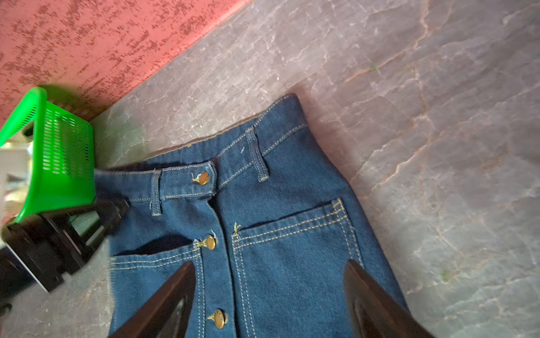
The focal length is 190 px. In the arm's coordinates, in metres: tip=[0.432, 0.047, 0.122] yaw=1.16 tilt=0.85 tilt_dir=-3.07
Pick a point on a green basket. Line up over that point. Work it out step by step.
Green basket: at (60, 187)
Where the gripper would land: (312, 247)
Error right in the picture ≈ -0.409 m
Error up in the picture ≈ 0.073 m
Picture right, in the arm's axes = (cos(yaw), sin(yaw)) = (cos(1.16), sin(1.16)) = (0.399, 0.917)
Picture up, in the arm's axes = (-sin(yaw), cos(yaw)) = (-0.917, 0.399)
Move = error right · picture right + error up · picture up = -0.409 · (0.399, 0.917) + 0.073 · (-0.917, 0.399) = (-0.230, -0.346) m
Target = tip + move = (0.432, 0.047) + (-0.230, -0.346) = (0.202, -0.299) m
Length of the move = √((-0.230)² + (-0.346)²) = 0.415 m
Lined up to begin with (within 0.02 m)? 0.415 ≥ 0.02, so no
